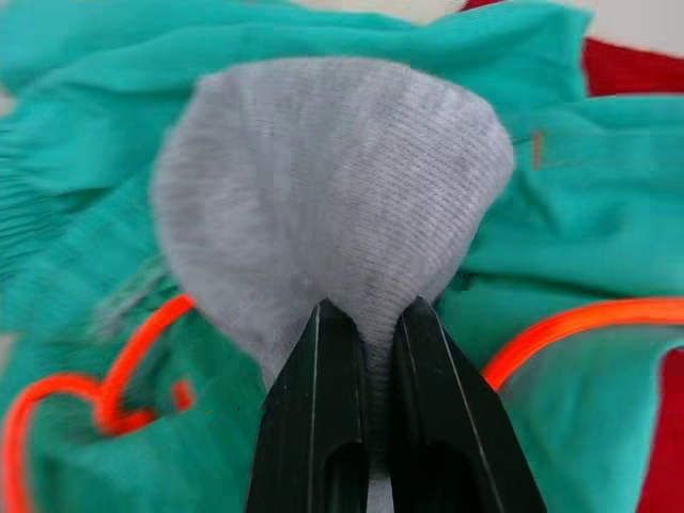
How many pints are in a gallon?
Eight pints
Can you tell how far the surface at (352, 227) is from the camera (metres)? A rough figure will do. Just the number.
0.07
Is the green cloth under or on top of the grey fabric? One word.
Under
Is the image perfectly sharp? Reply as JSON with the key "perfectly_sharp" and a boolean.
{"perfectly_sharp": false}
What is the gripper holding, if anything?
The gripper is pinching a piece of grey ribbed fabric.
